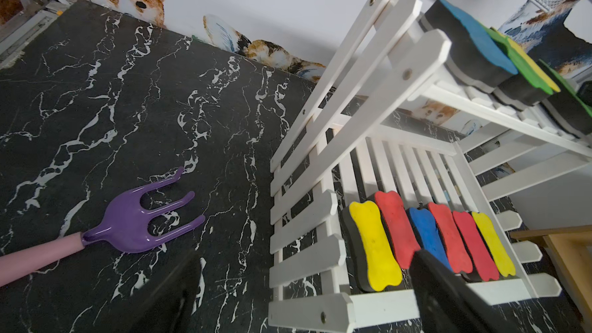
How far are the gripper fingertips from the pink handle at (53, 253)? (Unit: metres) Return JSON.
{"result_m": 0.272}
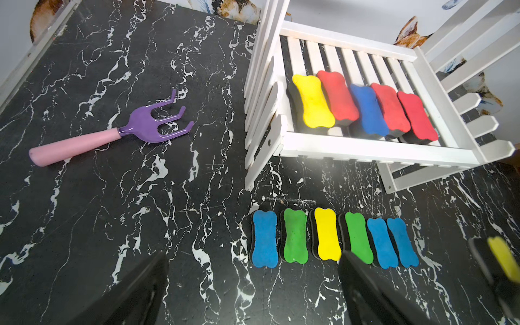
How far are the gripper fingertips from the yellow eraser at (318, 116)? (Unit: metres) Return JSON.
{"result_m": 0.151}
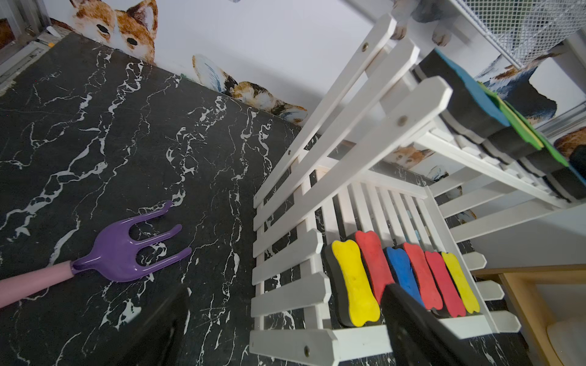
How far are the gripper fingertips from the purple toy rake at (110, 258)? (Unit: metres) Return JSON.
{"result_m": 0.243}
